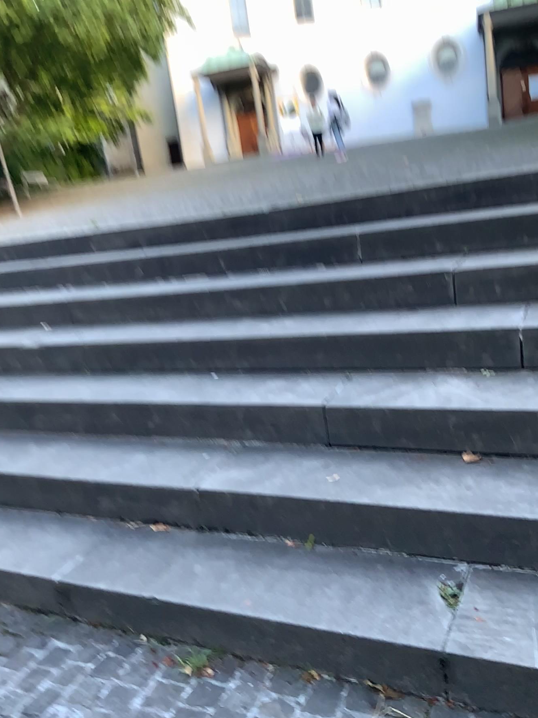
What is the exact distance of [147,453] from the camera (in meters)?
2.28

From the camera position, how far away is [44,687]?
165 cm

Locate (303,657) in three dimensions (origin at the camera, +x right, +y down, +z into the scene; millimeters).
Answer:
(83, 724, 1595)

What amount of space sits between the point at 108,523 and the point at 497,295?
61.8 inches

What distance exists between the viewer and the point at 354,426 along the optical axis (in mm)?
2085

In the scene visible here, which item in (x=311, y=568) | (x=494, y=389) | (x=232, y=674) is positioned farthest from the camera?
(x=494, y=389)

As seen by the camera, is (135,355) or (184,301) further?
(184,301)

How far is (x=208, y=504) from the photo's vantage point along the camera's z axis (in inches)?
79.3

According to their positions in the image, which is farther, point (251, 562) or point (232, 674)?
point (251, 562)

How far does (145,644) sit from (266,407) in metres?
0.83

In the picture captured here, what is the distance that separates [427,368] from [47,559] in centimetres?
136

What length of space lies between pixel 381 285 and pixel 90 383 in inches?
49.4

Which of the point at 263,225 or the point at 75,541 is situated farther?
the point at 263,225

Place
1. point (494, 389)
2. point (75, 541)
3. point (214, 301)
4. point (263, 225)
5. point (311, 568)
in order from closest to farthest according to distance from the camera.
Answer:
point (311, 568)
point (494, 389)
point (75, 541)
point (214, 301)
point (263, 225)

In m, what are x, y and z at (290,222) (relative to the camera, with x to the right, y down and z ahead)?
(0.11, -0.69, 3.24)

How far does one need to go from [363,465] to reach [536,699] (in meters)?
0.76

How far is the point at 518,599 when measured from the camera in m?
1.50

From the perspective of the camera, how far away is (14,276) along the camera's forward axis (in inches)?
147

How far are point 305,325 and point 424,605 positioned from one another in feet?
4.13

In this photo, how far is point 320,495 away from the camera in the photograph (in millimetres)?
1840

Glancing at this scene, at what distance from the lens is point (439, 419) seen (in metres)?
1.96

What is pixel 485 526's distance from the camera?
1.64 m

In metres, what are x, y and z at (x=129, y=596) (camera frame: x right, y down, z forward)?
(-0.38, 0.65, 1.81)
